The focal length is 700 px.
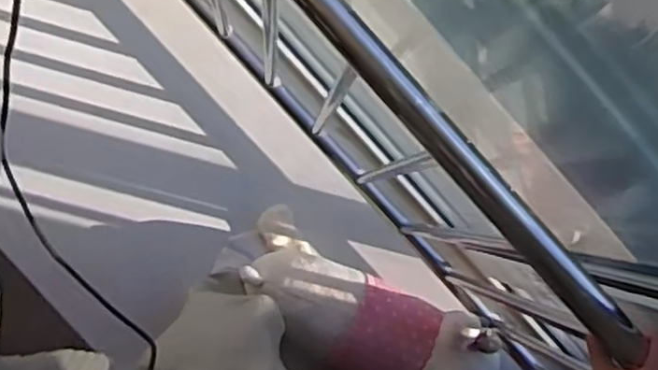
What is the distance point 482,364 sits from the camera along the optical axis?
4.412 feet

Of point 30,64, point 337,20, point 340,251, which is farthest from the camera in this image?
point 340,251

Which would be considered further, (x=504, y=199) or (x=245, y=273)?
(x=245, y=273)

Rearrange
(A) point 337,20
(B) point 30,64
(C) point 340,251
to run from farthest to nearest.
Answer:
(C) point 340,251
(B) point 30,64
(A) point 337,20

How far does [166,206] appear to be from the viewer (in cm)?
146.3

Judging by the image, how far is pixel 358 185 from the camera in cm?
136.3

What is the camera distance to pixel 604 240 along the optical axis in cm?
134.7

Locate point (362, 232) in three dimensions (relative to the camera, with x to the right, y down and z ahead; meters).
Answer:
(0.071, 0.100, 1.486)

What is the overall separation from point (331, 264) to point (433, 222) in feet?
0.767

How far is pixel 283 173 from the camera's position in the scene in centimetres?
147.1

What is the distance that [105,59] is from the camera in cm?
139.7

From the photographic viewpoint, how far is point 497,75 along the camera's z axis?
1464 millimetres

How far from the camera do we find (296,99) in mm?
1400

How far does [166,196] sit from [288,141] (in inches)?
10.80

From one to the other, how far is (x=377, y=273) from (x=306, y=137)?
0.315m

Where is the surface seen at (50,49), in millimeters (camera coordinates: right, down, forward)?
(-518, -252, 1324)

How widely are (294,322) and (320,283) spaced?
0.087m

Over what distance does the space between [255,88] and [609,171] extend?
2.306 feet

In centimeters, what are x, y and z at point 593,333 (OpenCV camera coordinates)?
(25.8, 14.4, 68.2)

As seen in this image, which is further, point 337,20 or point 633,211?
point 633,211

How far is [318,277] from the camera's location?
1337 mm

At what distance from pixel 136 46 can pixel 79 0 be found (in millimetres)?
148

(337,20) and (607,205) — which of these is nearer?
(337,20)
